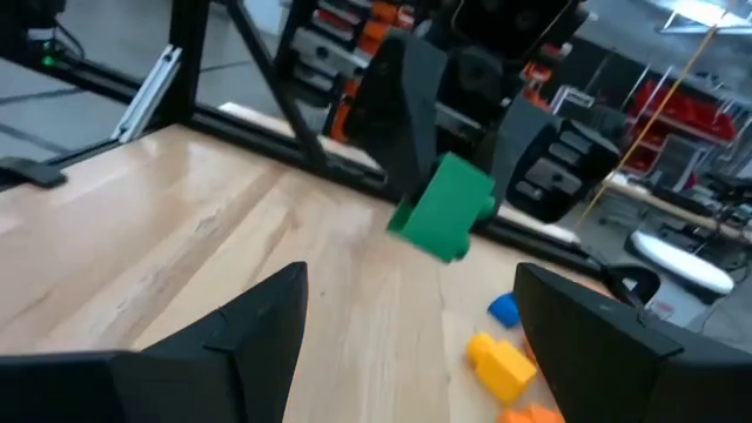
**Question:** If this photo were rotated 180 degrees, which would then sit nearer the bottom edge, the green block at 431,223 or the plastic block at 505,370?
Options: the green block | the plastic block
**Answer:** the green block

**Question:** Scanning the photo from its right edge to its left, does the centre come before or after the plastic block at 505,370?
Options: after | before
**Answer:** after

